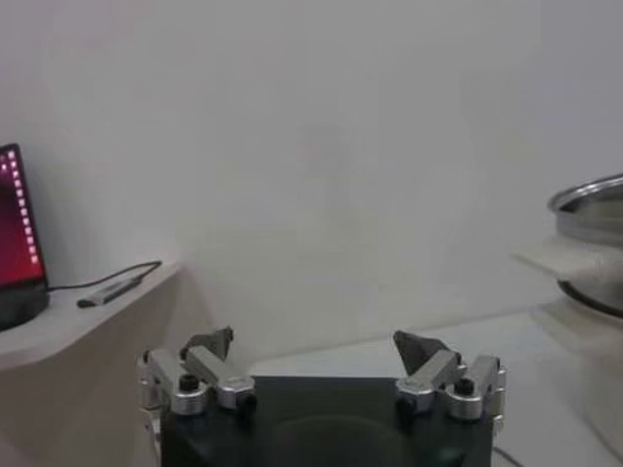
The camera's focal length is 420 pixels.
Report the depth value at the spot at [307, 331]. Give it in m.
about 0.725 meters

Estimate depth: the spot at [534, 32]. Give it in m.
about 0.613 meters

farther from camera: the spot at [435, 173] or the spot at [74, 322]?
the spot at [435, 173]

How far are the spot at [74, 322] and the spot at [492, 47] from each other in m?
about 0.670 meters

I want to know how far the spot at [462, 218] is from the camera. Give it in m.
about 0.670 meters

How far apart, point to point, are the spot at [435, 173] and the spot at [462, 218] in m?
about 0.085 meters

